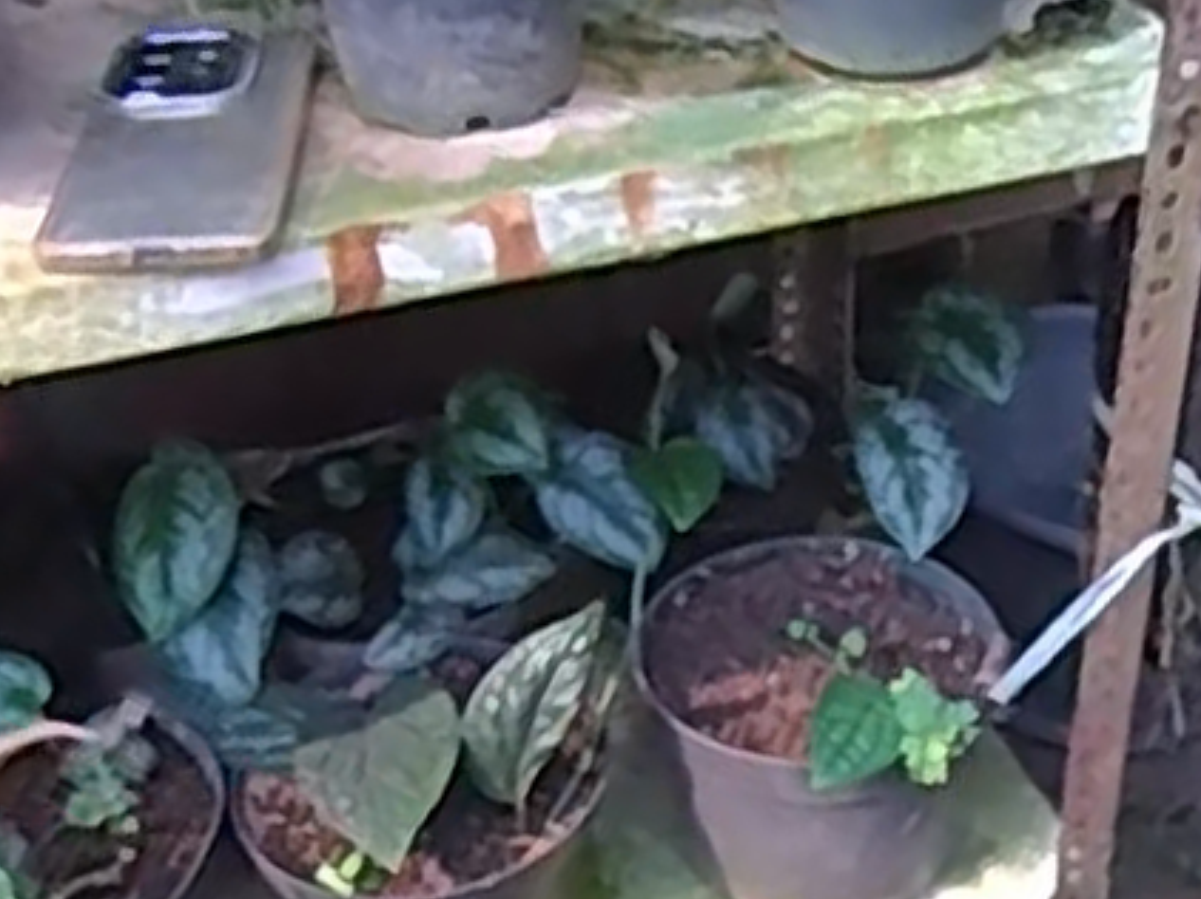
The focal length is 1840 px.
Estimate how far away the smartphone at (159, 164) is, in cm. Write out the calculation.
Edge pixels: (39, 262), (309, 37)
True size across the line of sight ≈ 12.4 cm
Size in the image = √((309 − 39)² + (262 − 37)²) = 351 px
Depth = focal length × true size ÷ size in the image = 1840 × 12.4 ÷ 351 = 65.0 cm
